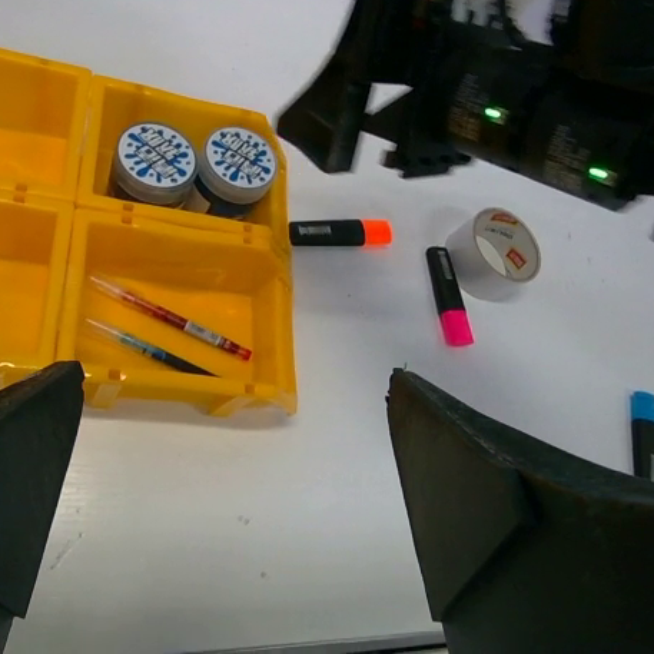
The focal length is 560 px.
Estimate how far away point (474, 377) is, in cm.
53.6
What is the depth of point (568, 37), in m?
0.22
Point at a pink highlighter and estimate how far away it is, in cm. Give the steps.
Location: (447, 292)
Edges: (435, 248), (460, 345)
Size in pixels = sqrt((460 - 435)^2 + (345 - 248)^2) = 100 px
Real size ≈ 10.2 cm
Distance = focal length * real size / size in pixels = 560 * 10.2 / 100 = 57.1 cm
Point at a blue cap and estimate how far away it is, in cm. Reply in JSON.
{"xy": [644, 404], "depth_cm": 58.5}
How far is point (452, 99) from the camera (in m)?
0.29
